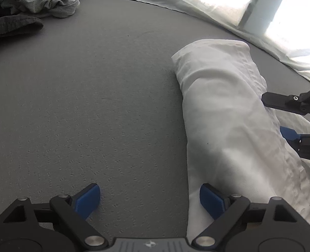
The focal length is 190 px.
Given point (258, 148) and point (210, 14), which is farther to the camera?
point (210, 14)

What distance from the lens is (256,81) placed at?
19.1 cm

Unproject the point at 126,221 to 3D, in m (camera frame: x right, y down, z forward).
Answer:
(-0.024, 0.080, 0.144)

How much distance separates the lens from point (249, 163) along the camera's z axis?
12.7cm

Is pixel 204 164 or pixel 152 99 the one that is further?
pixel 152 99

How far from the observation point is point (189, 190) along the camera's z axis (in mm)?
163

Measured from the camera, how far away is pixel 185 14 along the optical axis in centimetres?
39.8

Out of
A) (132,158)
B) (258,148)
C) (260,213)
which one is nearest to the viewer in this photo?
(260,213)

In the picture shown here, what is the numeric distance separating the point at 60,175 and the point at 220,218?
0.462 feet

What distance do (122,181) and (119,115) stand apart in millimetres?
71

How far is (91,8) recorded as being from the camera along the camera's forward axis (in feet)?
1.121

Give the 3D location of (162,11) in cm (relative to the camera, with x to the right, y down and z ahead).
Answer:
(1.8, -26.4, 37.8)

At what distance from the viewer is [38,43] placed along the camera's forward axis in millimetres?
250

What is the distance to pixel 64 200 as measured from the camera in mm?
92

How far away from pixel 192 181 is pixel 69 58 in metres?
0.226

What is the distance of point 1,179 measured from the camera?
0.442 feet

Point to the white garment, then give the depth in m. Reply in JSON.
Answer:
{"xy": [225, 123], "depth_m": 0.142}

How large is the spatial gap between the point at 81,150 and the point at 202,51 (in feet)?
0.539
